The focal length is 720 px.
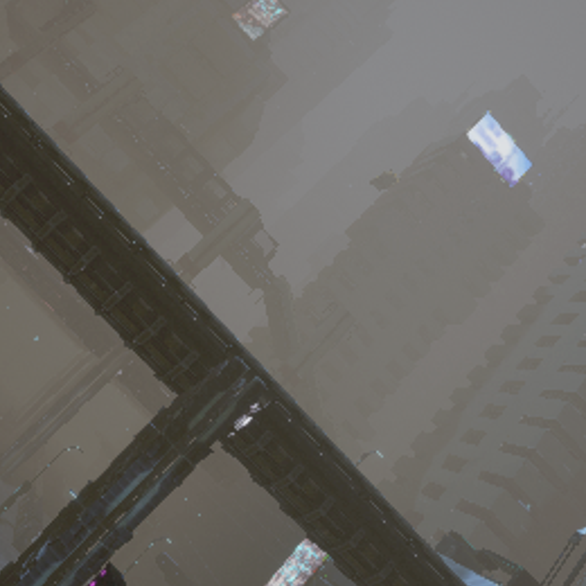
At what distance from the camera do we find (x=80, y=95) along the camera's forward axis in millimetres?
69098

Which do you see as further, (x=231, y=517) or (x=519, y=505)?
(x=519, y=505)

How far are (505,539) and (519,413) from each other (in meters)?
10.5

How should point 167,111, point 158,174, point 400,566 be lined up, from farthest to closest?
point 167,111 > point 158,174 > point 400,566

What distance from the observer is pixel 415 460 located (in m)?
70.5

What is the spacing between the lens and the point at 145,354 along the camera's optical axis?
68.9ft

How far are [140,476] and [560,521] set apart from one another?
47311 mm

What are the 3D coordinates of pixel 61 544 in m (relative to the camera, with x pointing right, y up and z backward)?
(-6.08, -6.42, -19.84)

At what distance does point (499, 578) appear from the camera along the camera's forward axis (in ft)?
187

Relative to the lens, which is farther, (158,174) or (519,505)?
(158,174)

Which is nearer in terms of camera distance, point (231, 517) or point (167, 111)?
point (231, 517)

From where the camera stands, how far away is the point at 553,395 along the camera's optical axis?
206 feet

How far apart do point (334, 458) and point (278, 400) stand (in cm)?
293

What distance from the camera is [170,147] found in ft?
242

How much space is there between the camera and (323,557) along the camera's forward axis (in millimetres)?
38599

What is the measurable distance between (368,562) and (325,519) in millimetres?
1880

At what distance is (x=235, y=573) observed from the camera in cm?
4515

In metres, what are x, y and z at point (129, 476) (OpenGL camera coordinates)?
(-4.48, -4.85, -20.42)

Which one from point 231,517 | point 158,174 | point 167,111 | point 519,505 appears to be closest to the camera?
point 231,517

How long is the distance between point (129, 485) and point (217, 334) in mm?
4776

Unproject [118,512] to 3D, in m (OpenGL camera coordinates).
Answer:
(-5.25, -6.39, -22.53)

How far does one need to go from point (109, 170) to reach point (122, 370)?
29.1m

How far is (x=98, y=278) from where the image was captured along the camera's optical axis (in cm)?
2019
